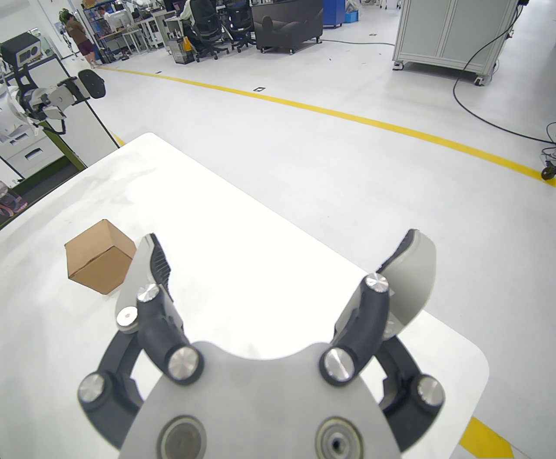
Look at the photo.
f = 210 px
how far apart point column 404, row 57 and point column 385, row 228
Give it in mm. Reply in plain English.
The estimated distance from point column 385, row 228 to point column 404, row 57 is 2411 millimeters.
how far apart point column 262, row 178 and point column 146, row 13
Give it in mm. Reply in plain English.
The estimated distance from point column 146, row 13 to point column 262, row 178 is 4337 millimeters.
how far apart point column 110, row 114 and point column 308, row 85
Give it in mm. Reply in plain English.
The estimated distance from point column 308, row 85 to point column 110, row 114 is 2430 millimeters.
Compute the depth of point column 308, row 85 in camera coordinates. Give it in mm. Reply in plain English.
The camera sees point column 308, row 85 at a depth of 2302 millimeters.
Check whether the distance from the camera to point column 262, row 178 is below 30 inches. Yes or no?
no
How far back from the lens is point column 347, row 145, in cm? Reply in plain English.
Point column 347, row 145 appears at a camera distance of 153.9 centimeters.
